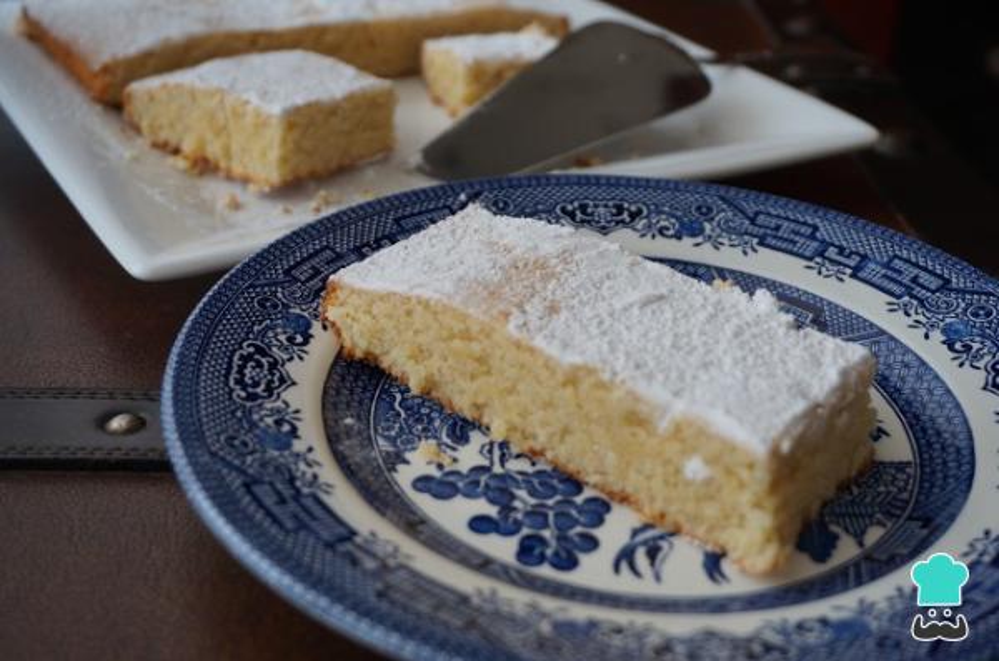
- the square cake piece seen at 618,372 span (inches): 5
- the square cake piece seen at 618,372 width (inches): 2
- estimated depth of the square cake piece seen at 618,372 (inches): 15
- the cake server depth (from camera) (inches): 23
